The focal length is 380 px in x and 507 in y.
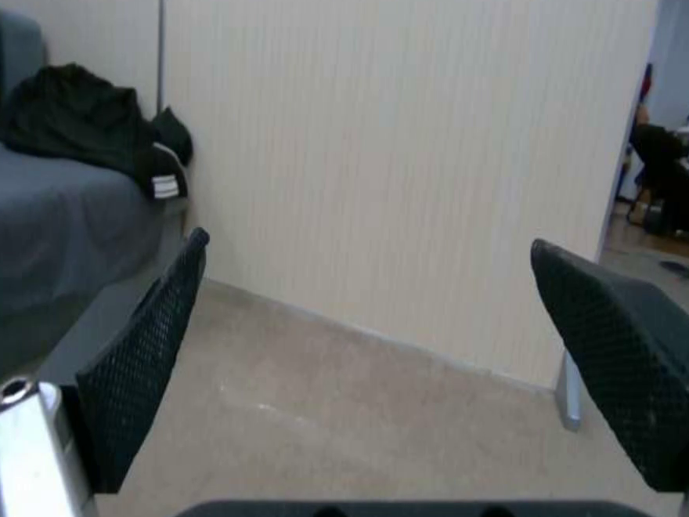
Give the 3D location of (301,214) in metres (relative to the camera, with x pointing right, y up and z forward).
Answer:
(-0.127, 0.098, 1.140)

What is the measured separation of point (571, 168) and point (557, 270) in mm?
1007

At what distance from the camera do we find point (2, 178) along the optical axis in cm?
73.6

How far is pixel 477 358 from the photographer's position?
1.091 m

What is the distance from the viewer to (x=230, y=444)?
2.333 ft

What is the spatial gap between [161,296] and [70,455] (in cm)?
3.4

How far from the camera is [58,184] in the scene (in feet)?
2.555

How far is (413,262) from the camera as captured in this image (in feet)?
3.572

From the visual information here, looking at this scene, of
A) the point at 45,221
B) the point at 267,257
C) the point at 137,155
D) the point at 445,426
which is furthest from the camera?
the point at 267,257

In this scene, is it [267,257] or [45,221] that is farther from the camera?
[267,257]

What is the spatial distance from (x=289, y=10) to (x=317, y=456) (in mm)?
859

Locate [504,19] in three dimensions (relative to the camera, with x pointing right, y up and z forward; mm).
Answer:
(392, 438, 935)

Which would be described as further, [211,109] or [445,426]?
[211,109]

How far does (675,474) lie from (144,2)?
138.2cm

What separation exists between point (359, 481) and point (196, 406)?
347 millimetres

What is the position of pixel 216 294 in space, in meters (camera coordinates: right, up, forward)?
(-0.398, -0.083, 1.188)

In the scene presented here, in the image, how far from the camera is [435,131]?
101.5 centimetres

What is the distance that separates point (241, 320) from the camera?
1.090 meters

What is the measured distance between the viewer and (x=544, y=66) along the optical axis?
93.4 centimetres

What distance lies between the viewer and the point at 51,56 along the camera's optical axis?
123.2cm

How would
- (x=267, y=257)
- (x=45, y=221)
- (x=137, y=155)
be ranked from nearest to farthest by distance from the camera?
(x=45, y=221)
(x=137, y=155)
(x=267, y=257)

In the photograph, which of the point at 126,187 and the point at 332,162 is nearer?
the point at 126,187

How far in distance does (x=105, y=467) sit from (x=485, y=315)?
108.5 centimetres
